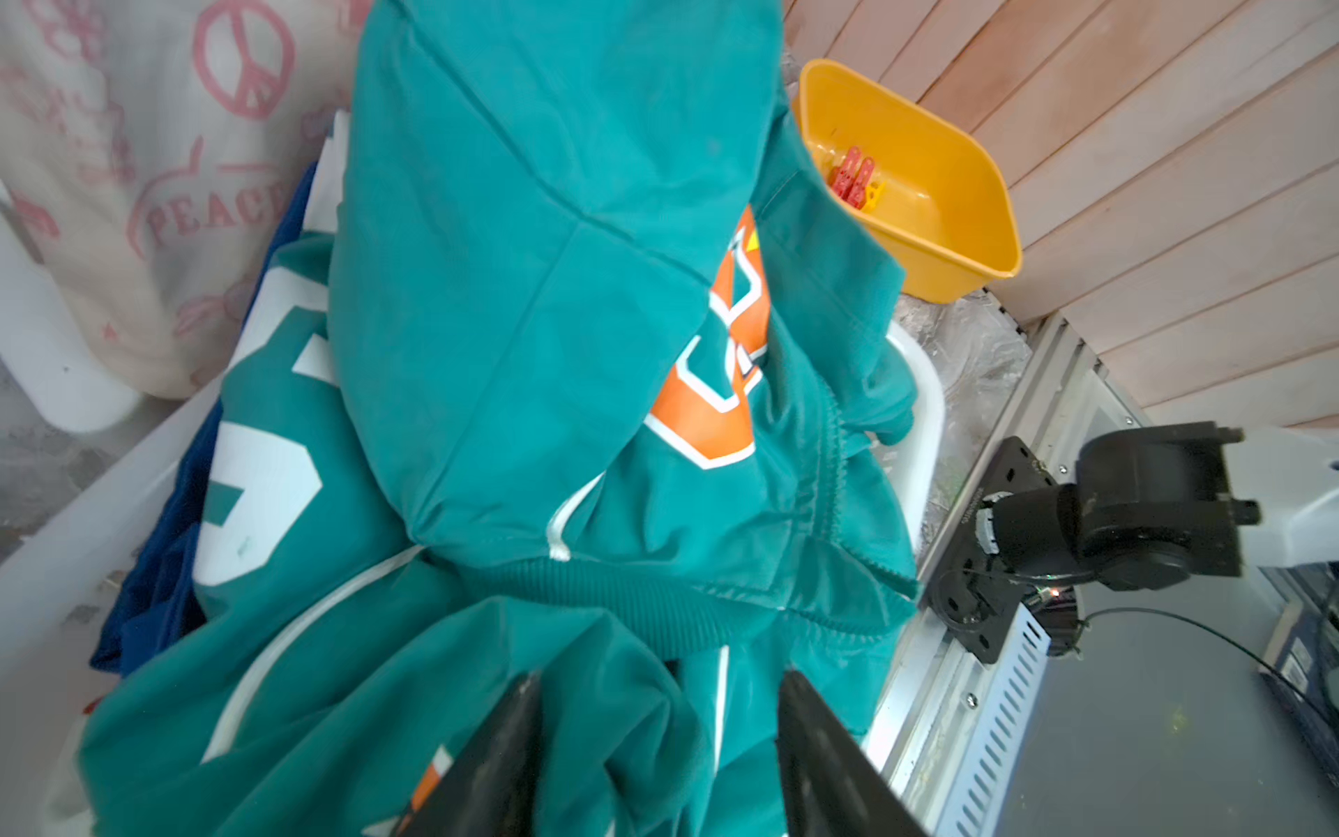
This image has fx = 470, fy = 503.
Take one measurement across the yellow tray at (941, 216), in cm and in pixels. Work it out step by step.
Physical span: about 23.1 cm
Edges: (826, 59), (990, 282)
Apparent span = sqrt((990 - 826)^2 + (282 - 59)^2) = 277 px
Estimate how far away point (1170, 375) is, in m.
0.52
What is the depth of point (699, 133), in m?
0.11
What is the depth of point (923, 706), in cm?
33.1
